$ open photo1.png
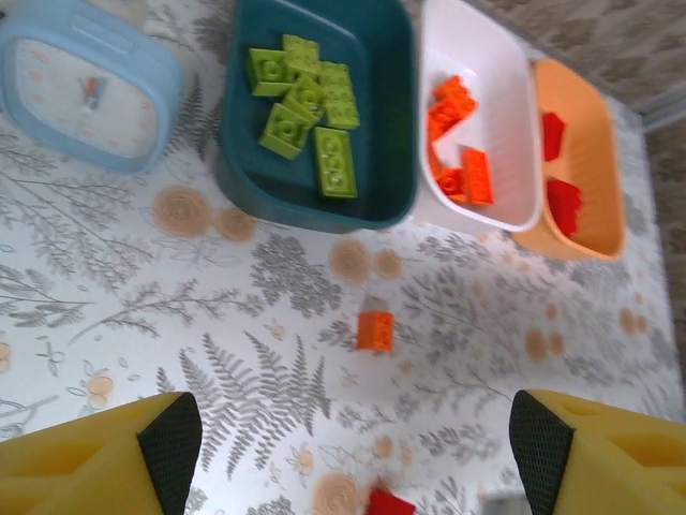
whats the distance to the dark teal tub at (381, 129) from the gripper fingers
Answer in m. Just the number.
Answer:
0.342
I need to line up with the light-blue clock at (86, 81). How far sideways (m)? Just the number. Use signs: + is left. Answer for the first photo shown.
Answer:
0.145
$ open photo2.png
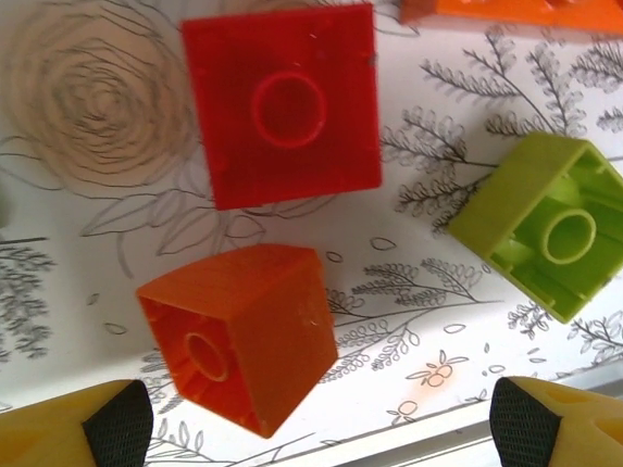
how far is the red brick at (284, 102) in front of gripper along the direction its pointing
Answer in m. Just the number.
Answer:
0.007
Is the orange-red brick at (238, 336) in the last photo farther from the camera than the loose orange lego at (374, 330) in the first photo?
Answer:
No
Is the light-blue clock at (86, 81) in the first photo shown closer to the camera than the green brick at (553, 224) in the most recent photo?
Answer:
No
